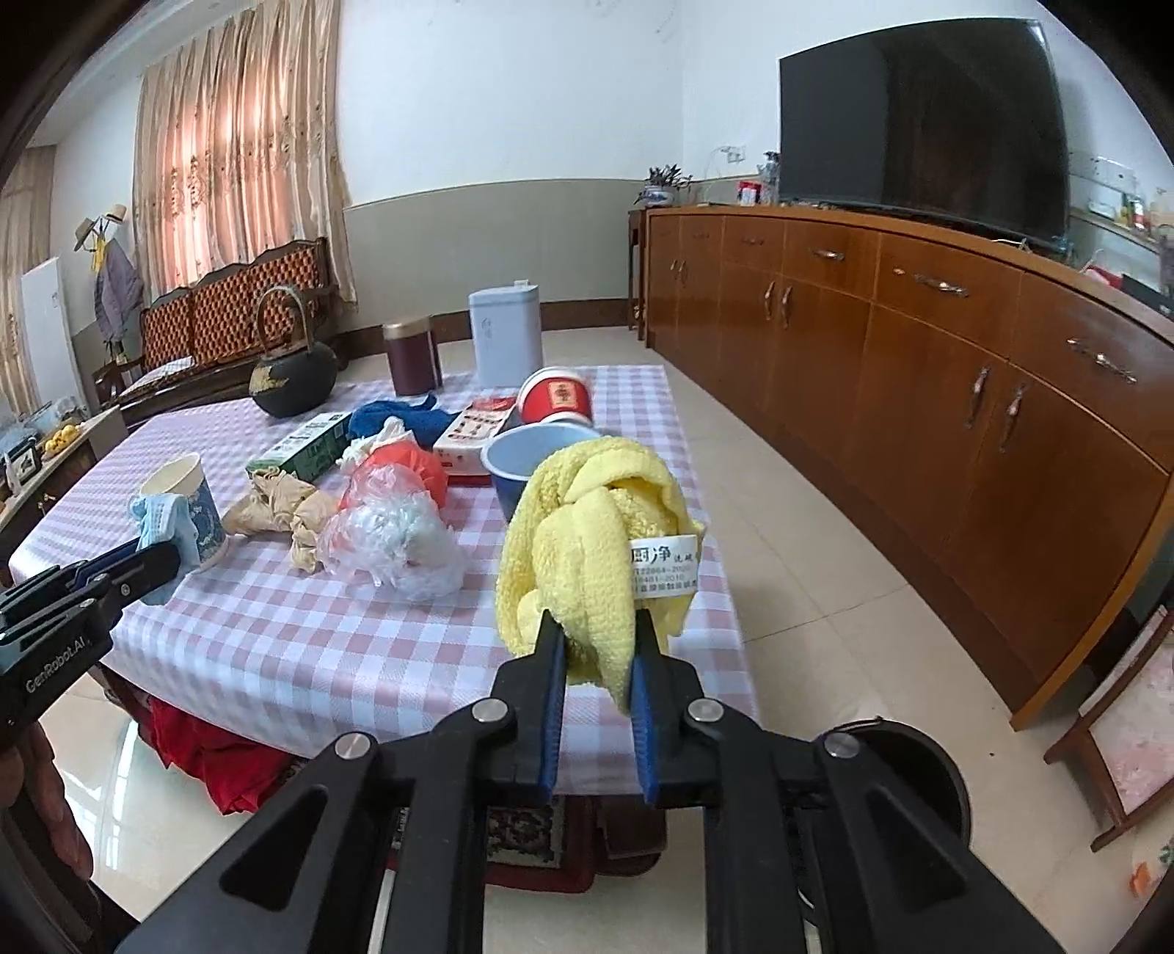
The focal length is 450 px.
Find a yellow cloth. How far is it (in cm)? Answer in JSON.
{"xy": [601, 494], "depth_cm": 11.9}
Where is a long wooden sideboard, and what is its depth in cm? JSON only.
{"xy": [862, 316], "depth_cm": 83.8}
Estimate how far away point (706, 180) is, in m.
1.926
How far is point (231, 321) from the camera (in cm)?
186.7
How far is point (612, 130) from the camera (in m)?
1.982
